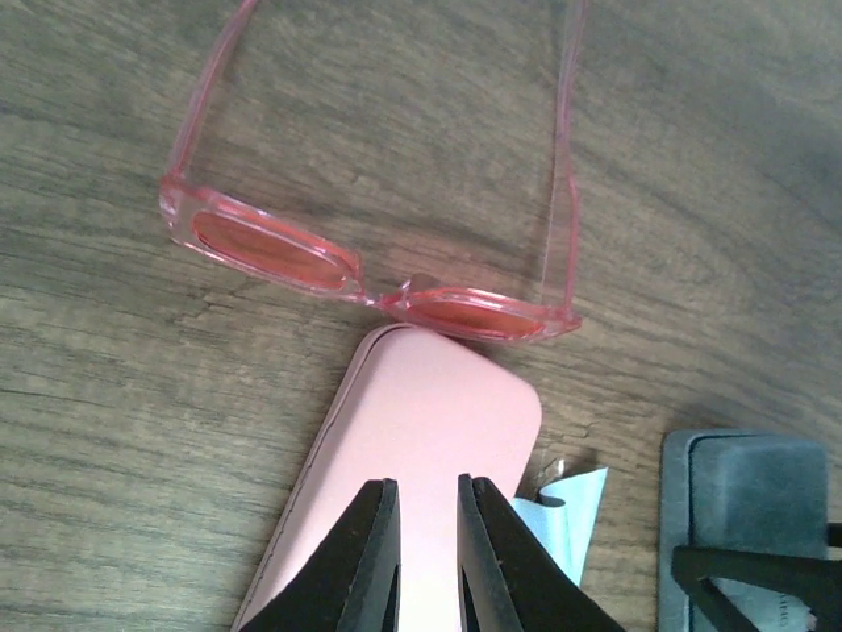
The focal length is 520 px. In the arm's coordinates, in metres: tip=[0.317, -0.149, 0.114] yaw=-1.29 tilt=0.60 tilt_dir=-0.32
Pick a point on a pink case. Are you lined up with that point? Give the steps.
Pink case: at (425, 414)
Where the gripper would land if lowered vertically: (344, 441)
Error right in the picture ≈ 0.027 m
Error up in the picture ≈ 0.008 m
Picture right, in the arm's axes = (cos(yaw), sin(yaw)) = (cos(-1.29), sin(-1.29)) = (0.277, -0.961)
Picture up, in the arm's axes = (-sin(yaw), cos(yaw)) = (0.961, 0.277)
Move = error right * picture right + error up * picture up = 0.027 * (0.277, -0.961) + 0.008 * (0.961, 0.277) = (0.015, -0.024) m
Target = tip + move = (0.317, -0.149) + (0.015, -0.024) = (0.332, -0.173) m
Length of the move = sqrt(0.015^2 + (-0.024)^2) = 0.028 m
Lined up (within 0.02 m)? 0.028 >= 0.02, so no
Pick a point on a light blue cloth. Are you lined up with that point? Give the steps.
Light blue cloth: at (562, 516)
Where the gripper would land if lowered vertically: (344, 441)
Error right in the picture ≈ 0.088 m
Error up in the picture ≈ -0.037 m
Picture right, in the arm's axes = (cos(yaw), sin(yaw)) = (cos(-1.29), sin(-1.29)) = (0.277, -0.961)
Picture up, in the arm's axes = (-sin(yaw), cos(yaw)) = (0.961, 0.277)
Move = error right * picture right + error up * picture up = 0.088 * (0.277, -0.961) + (-0.037) * (0.961, 0.277) = (-0.011, -0.095) m
Target = tip + move = (0.317, -0.149) + (-0.011, -0.095) = (0.306, -0.244) m
Length of the move = sqrt((-0.011)^2 + (-0.095)^2) = 0.096 m
Lined up (within 0.02 m)? 0.096 >= 0.02, so no
